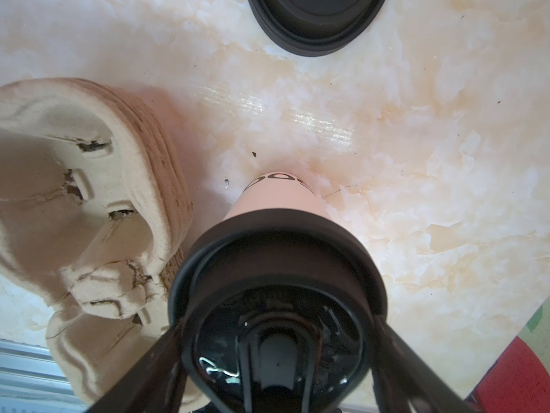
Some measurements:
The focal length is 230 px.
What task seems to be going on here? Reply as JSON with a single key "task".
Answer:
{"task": "handling a cup and its lid"}
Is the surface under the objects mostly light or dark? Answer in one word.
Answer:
Light
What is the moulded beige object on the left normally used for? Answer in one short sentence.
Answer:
It is used to carry several drink cups at once.
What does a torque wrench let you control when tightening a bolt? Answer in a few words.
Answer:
How much turning force is applied
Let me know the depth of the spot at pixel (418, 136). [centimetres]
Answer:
~17.6 cm.
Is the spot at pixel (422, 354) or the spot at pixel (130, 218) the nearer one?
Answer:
The spot at pixel (130, 218).
